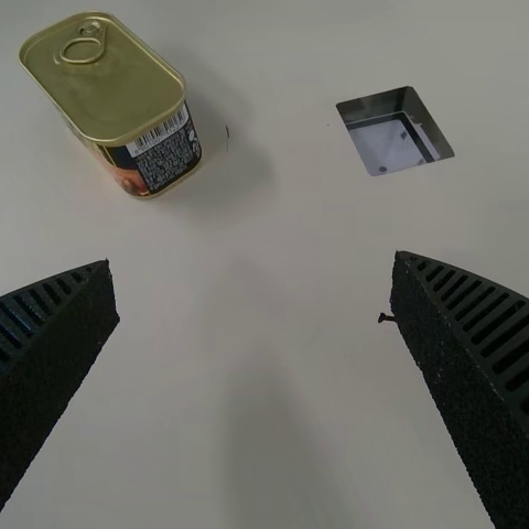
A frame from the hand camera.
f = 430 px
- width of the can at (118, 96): 2.3 inches
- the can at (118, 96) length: 4.4 inches
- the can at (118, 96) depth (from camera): 8.6 inches
